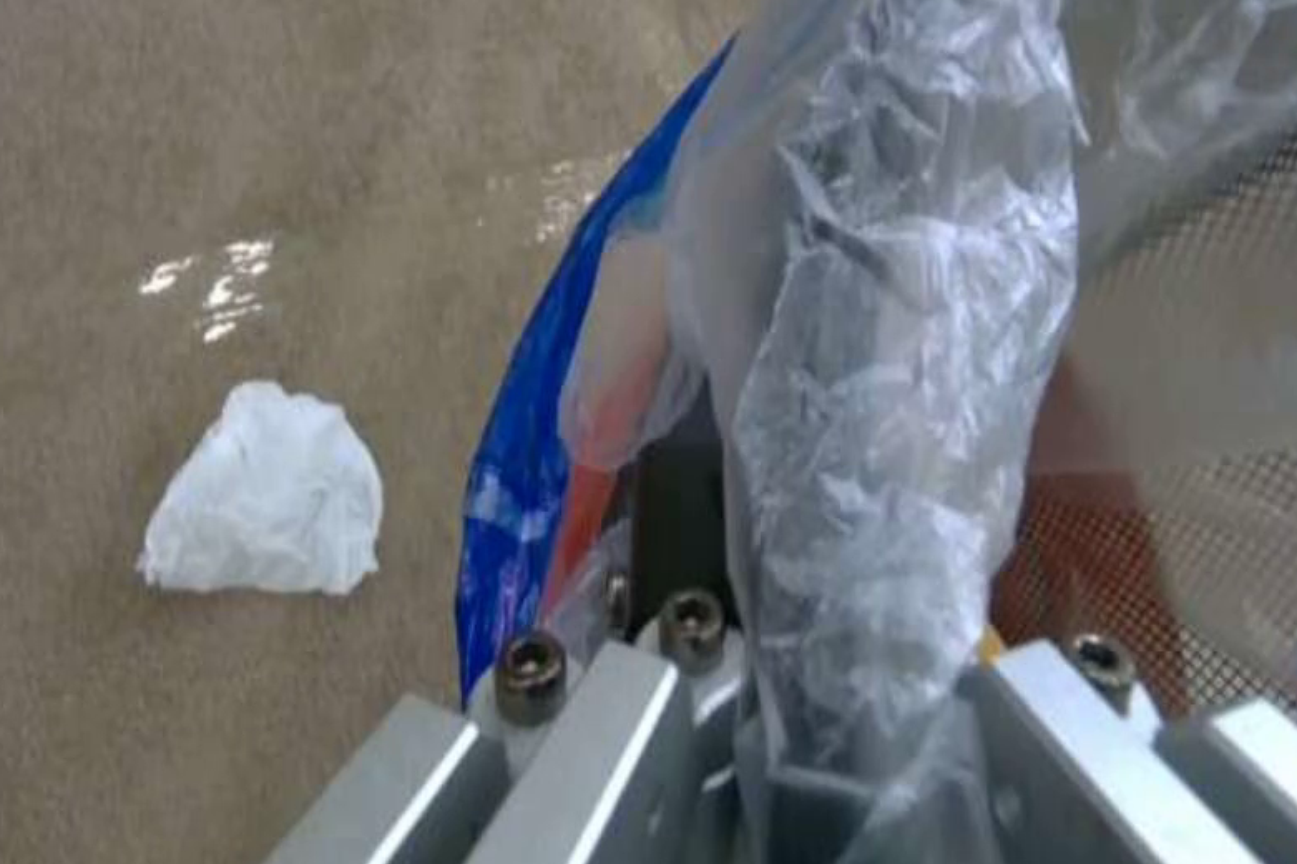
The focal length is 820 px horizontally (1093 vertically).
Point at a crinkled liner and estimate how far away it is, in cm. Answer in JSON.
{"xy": [1093, 7], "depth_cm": 13.0}
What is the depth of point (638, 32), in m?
0.667
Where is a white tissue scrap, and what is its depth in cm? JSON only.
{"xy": [274, 502], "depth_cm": 41.5}
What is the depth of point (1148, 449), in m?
0.213
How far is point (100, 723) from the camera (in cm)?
37.5
